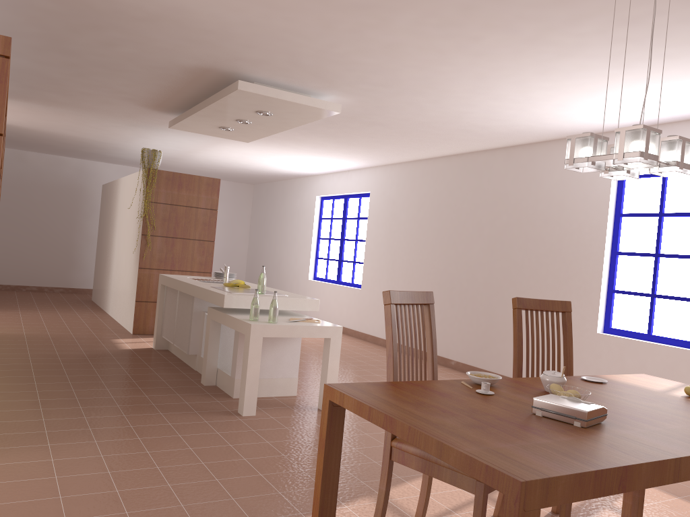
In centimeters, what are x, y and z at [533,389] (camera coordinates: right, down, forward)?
(72, 50, 230)

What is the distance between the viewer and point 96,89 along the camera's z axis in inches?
217

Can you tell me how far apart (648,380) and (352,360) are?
4275mm

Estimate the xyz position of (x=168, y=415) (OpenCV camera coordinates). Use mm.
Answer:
(-1187, 1056, 4026)

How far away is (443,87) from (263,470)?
295cm

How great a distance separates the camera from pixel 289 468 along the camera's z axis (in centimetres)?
325

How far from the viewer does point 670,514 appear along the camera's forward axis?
3103 mm

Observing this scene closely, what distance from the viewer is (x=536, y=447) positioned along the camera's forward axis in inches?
60.6

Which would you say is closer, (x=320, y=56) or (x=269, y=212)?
(x=320, y=56)

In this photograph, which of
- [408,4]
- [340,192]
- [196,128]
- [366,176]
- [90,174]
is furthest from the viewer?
[90,174]

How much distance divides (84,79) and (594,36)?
4124 mm

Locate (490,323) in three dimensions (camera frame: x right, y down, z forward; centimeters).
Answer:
(156, 70, 641)

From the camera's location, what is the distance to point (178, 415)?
4034mm

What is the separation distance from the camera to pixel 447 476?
2.17 meters

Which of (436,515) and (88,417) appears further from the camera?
(88,417)

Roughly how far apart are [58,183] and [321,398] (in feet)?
27.9

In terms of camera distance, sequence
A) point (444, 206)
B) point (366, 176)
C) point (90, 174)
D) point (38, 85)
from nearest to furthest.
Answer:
point (38, 85)
point (444, 206)
point (366, 176)
point (90, 174)

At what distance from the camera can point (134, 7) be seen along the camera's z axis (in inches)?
136

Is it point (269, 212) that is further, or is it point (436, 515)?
point (269, 212)

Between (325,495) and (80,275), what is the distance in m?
10.4

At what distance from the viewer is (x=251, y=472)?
3135 mm

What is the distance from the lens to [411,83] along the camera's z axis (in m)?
4.43

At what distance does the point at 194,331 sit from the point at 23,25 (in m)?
2.78
